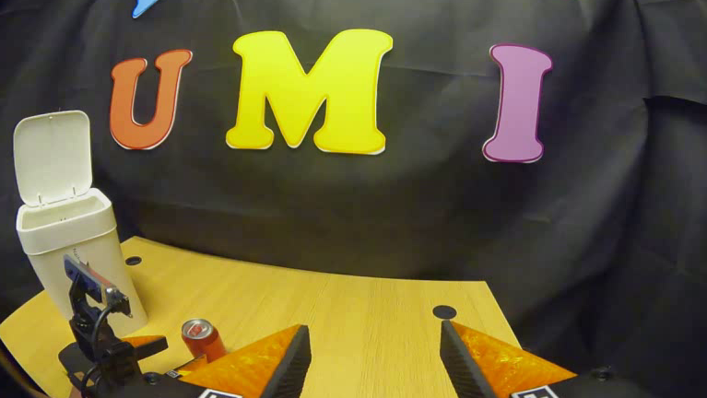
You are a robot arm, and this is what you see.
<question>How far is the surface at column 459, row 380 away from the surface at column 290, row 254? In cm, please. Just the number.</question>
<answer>66.6</answer>
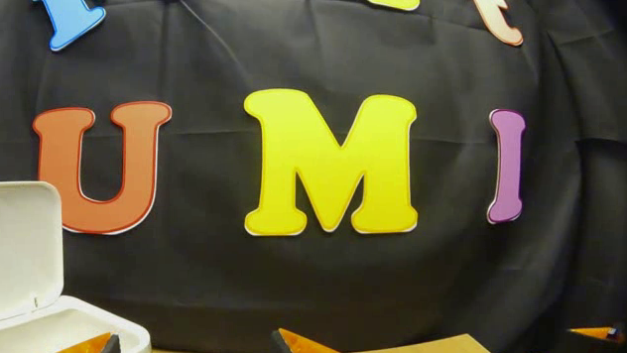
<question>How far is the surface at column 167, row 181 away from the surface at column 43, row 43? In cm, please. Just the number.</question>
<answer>54.6</answer>
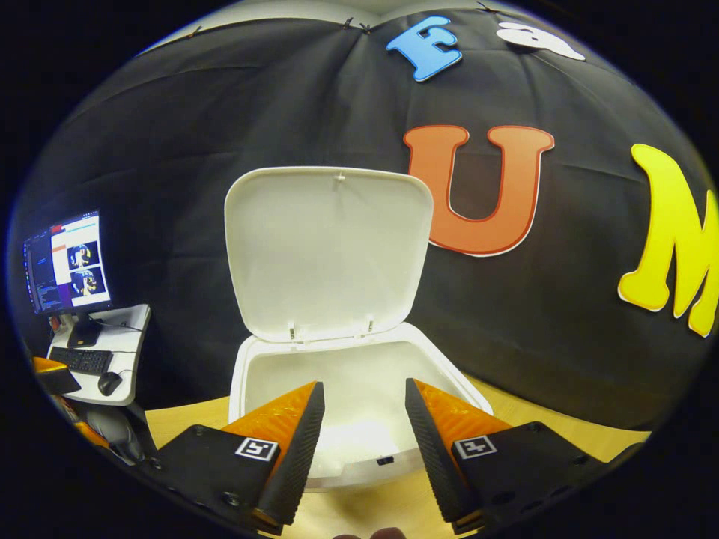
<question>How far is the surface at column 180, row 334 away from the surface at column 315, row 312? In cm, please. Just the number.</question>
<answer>86.5</answer>
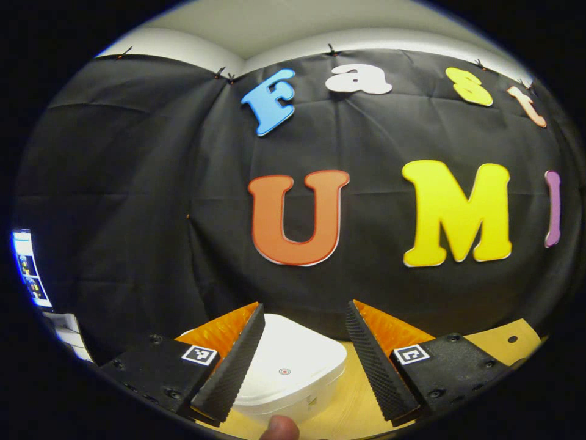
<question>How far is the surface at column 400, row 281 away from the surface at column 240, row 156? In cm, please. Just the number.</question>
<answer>67.7</answer>
